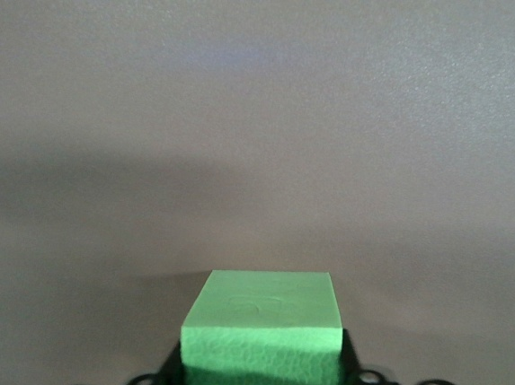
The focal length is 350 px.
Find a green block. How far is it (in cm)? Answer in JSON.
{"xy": [262, 331], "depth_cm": 12.2}
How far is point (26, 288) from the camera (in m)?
0.179
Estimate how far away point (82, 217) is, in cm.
17.0
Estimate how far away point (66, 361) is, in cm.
19.0
